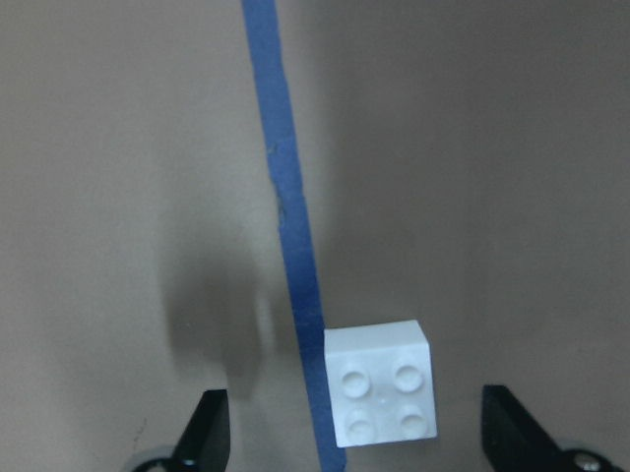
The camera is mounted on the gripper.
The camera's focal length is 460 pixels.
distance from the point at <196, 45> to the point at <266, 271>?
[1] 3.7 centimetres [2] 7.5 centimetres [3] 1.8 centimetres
2
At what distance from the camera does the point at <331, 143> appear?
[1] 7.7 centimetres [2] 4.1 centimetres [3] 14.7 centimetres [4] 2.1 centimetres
3
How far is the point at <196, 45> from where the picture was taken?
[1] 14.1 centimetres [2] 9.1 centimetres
1
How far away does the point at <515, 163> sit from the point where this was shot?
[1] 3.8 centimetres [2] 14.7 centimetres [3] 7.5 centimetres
2
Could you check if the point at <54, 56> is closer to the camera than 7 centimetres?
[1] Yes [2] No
2
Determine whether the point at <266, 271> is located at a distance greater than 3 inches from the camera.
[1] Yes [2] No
1
